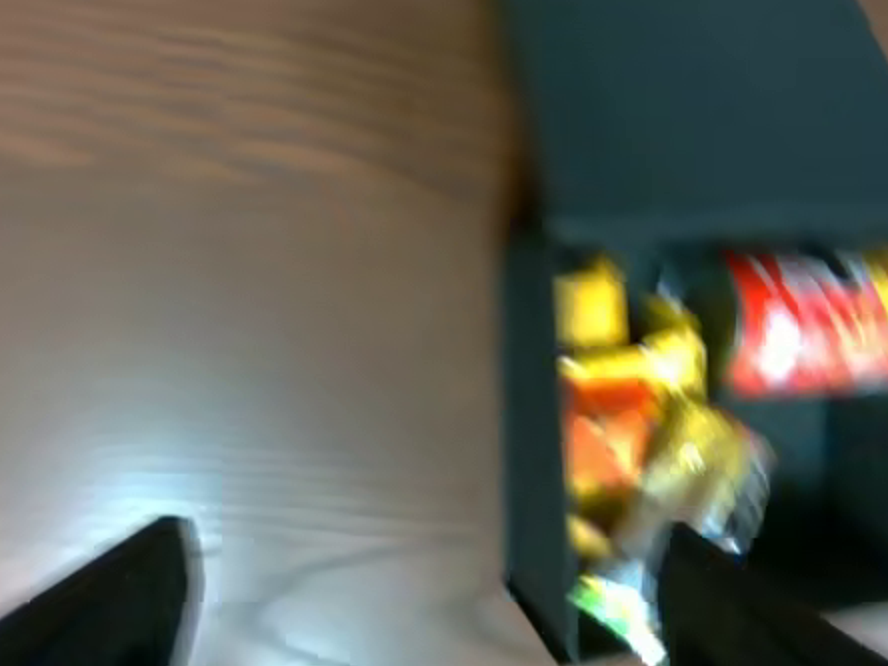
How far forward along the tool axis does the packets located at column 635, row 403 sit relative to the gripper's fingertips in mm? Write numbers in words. one hundred eighty-eight millimetres
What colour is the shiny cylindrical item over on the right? It is mostly red.
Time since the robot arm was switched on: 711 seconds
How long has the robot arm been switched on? It has been on for 711 seconds.
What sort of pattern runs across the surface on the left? Wood grain
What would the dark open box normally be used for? Holding or storing things
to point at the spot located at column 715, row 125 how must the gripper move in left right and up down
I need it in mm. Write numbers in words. right one hundred thirty-one millimetres, up twenty-five millimetres
